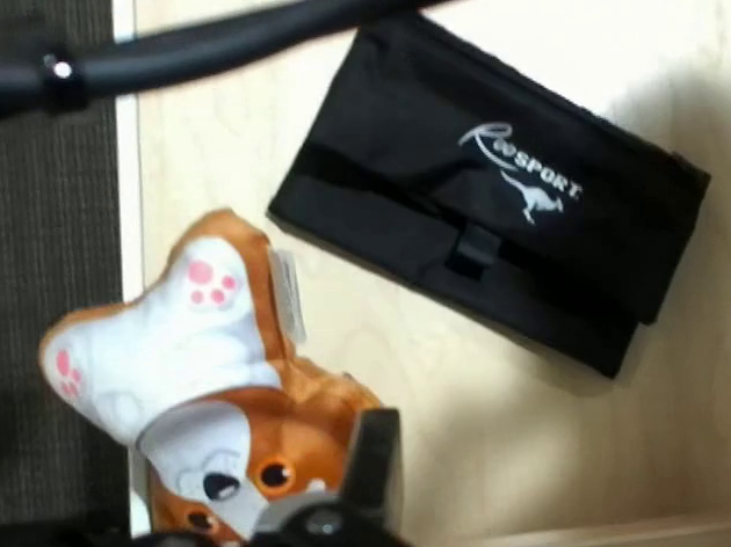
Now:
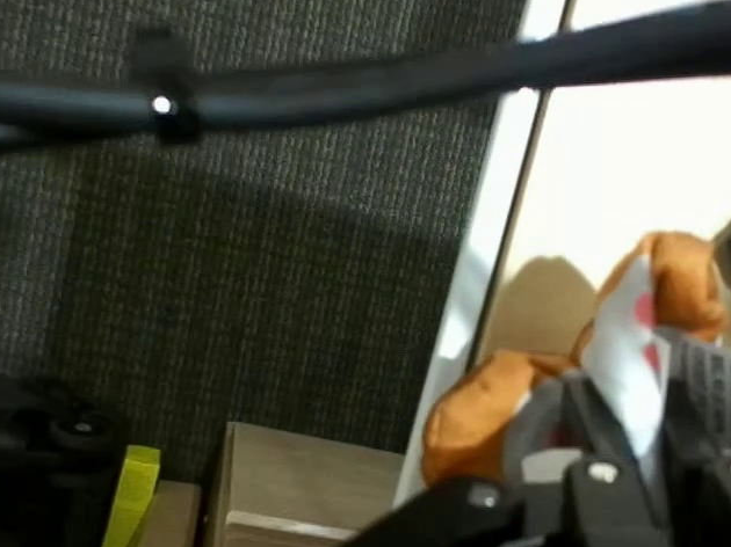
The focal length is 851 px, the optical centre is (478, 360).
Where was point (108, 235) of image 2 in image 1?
hidden
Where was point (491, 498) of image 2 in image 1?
on the gripper
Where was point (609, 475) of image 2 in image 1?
moved
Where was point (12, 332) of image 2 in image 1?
[57, 483]
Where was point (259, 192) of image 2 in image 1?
hidden
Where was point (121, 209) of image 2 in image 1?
hidden
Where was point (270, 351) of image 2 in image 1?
hidden
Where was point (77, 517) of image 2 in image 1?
out of view
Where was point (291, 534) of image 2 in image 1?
out of view
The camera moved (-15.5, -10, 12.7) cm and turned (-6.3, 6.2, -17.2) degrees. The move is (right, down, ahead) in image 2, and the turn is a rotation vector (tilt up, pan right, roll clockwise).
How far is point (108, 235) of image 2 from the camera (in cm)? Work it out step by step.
Match in image 1: hidden, so can't triangulate
Depth ≈ 80.5 cm
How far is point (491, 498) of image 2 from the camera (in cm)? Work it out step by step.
Match in image 1: it moves with the camera, so can't triangulate
Depth ≈ 12.0 cm
